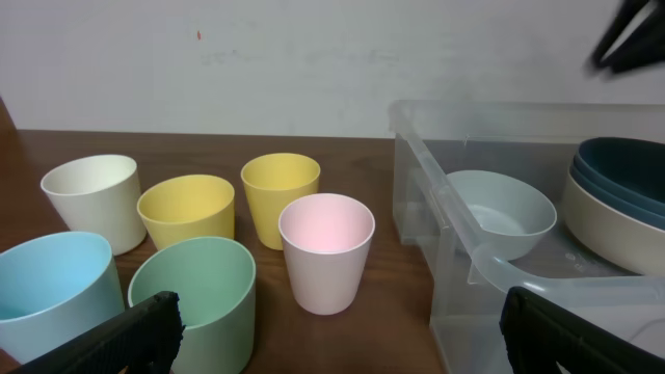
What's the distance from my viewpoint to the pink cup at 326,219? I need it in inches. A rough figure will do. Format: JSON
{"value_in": 12}
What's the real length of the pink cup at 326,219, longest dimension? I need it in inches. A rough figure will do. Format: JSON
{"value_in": 4}
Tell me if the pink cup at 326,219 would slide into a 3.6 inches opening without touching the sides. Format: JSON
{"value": true}
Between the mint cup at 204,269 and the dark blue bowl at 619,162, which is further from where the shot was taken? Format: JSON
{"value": "dark blue bowl"}
